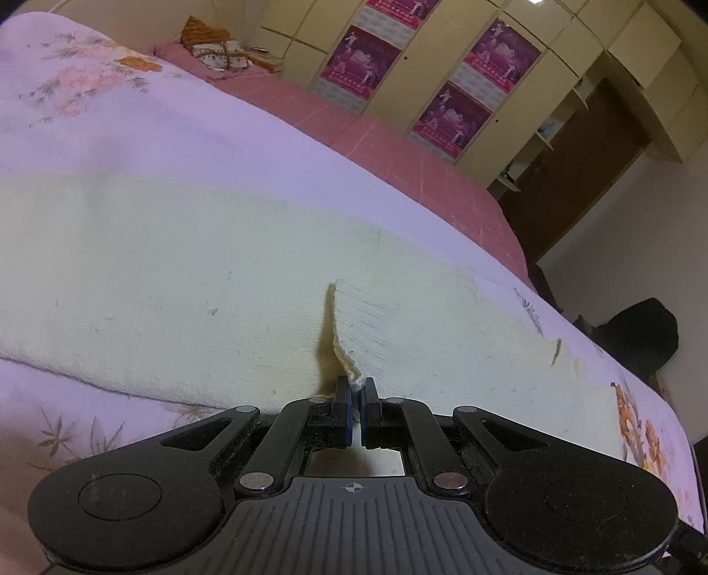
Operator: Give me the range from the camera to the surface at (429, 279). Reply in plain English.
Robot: The image puts the surface at (429, 279) at a depth of 22.7 centimeters.
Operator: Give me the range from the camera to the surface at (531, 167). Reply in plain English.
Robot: The image puts the surface at (531, 167) at a depth of 262.8 centimeters.
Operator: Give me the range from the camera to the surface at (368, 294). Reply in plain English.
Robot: The image puts the surface at (368, 294) at a depth of 19.1 centimeters.
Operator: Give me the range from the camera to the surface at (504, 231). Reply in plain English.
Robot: The image puts the surface at (504, 231) at a depth of 155.7 centimeters.
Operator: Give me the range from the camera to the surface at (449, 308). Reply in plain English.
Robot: The image puts the surface at (449, 308) at a depth of 22.4 centimeters.
